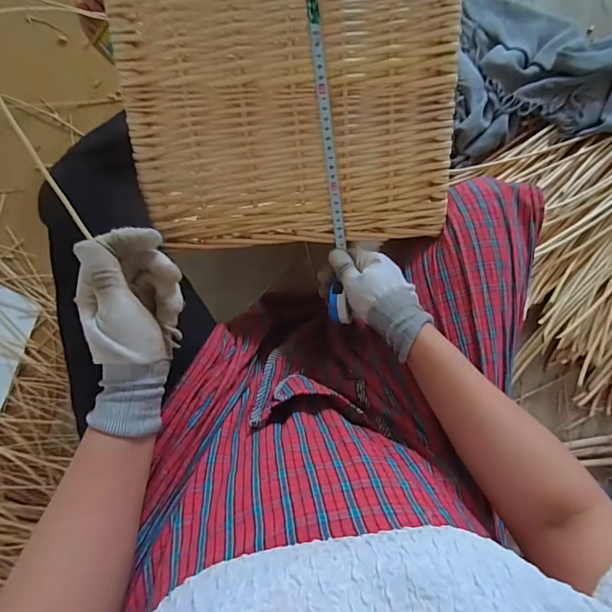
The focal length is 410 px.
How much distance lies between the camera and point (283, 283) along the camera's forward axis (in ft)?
2.692

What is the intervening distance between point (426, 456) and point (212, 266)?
519 millimetres

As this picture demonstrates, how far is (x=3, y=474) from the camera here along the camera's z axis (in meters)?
0.730

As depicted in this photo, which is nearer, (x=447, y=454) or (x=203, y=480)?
(x=203, y=480)

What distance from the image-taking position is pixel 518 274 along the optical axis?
47.5 centimetres

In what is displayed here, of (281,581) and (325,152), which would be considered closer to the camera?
(281,581)

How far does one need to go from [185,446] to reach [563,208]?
2.636 feet

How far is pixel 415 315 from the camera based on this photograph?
0.409 m

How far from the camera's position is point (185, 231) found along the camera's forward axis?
0.478 meters

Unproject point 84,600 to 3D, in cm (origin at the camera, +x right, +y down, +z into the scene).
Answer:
(-16.2, 21.6, 31.5)

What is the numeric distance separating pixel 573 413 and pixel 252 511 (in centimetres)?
76.7

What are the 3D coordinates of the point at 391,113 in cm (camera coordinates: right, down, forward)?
(9.4, -21.1, 44.1)

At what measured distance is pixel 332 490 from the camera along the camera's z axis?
1.109 feet

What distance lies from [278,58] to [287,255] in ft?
1.396

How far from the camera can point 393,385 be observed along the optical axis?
17.87 inches

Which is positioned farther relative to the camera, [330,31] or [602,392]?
[602,392]

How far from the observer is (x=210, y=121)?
16.90 inches

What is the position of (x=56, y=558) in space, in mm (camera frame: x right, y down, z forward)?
(-178, 180, 307)

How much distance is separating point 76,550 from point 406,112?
0.499 meters

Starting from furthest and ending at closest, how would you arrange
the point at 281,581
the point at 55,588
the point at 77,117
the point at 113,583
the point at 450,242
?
1. the point at 77,117
2. the point at 450,242
3. the point at 113,583
4. the point at 55,588
5. the point at 281,581

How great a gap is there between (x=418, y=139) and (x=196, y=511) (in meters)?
0.430

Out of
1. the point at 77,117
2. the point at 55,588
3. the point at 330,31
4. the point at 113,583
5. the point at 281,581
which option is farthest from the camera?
the point at 77,117

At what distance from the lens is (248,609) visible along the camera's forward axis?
20.7 centimetres
